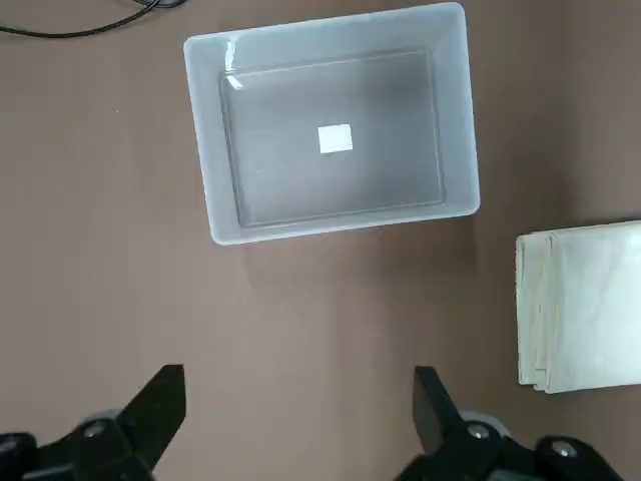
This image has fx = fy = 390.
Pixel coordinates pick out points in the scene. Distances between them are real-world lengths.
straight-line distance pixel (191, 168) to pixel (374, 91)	0.282 meters
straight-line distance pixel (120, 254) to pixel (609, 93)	0.736 meters
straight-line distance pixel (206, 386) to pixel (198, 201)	0.279 meters
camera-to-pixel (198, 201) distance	0.562 meters
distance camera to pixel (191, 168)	0.557 meters
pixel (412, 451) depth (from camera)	0.596 meters
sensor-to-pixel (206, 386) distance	0.591 meters
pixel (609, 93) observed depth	0.541 meters
